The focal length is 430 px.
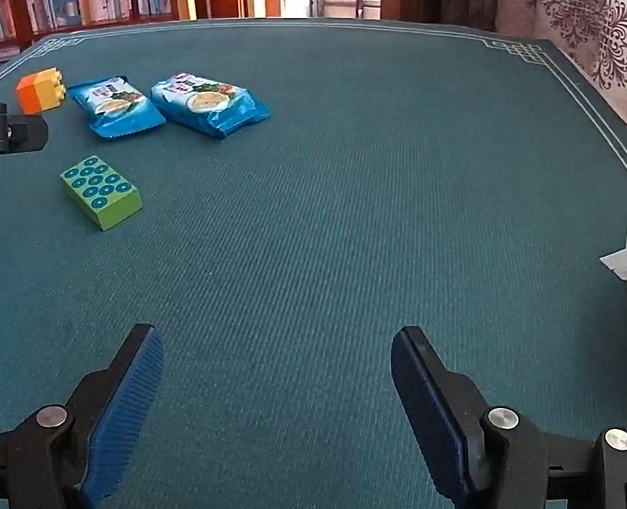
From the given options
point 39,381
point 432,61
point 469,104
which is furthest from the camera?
point 432,61

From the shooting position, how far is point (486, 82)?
366 millimetres

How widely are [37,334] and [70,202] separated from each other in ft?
0.336

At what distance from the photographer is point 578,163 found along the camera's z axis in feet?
0.892

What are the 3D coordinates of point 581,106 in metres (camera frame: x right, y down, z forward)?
(0.264, -0.136, 0.340)

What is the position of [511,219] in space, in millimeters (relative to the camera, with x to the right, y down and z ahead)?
(114, -18, 228)

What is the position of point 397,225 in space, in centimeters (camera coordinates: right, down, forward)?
(4.5, -1.5, 22.6)

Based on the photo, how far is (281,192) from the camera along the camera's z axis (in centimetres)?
24.6

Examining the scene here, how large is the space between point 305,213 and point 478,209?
0.327 feet

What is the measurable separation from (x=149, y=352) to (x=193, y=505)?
66 millimetres

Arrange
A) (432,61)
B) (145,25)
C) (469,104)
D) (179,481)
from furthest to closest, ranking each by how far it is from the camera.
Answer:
1. (145,25)
2. (432,61)
3. (469,104)
4. (179,481)

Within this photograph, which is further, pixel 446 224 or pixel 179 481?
pixel 446 224

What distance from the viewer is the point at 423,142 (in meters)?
0.286

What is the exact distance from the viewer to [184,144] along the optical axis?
0.287 meters

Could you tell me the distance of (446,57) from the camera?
409mm

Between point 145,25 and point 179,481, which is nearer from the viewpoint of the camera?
point 179,481

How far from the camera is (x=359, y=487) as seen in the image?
0.133 metres

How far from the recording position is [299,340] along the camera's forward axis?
0.580ft

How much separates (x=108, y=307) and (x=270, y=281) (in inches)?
3.09

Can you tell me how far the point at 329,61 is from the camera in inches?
15.50

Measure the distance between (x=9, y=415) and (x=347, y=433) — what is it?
0.140 m

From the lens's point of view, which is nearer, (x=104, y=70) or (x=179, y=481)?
(x=179, y=481)

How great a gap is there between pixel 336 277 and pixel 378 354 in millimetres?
45
